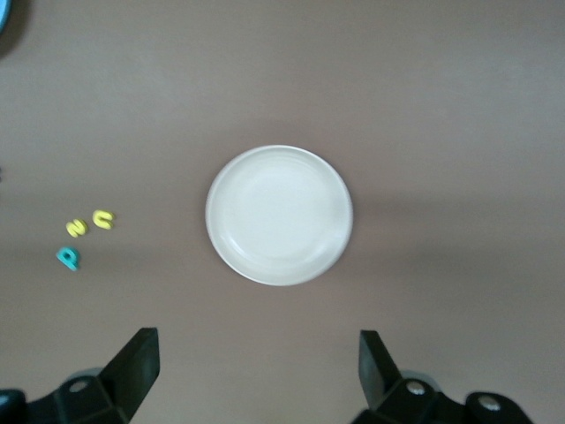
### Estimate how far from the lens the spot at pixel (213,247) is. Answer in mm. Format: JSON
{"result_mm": 507}

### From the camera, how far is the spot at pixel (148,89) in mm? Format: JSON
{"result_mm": 455}

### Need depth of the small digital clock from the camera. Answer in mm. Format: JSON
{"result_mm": null}

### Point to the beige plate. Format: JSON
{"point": [280, 215]}

